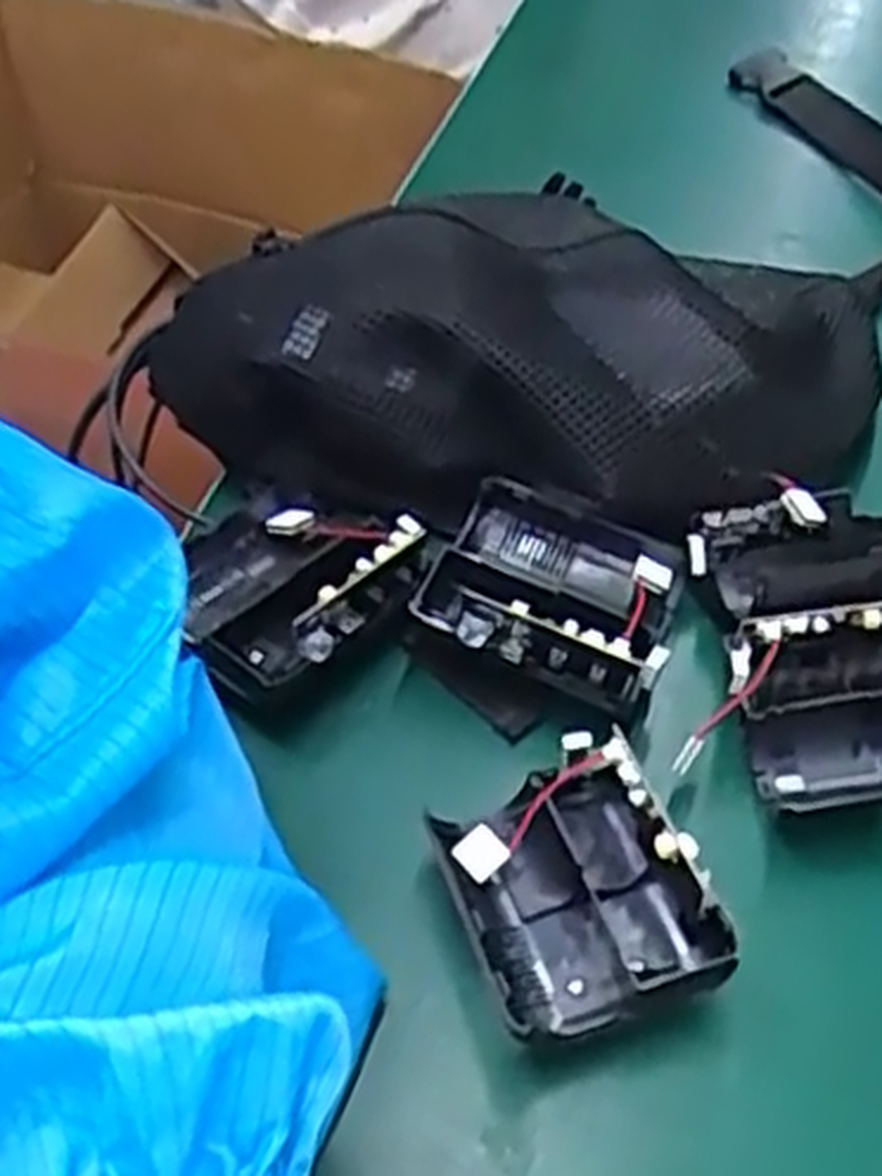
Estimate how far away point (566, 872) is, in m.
0.37
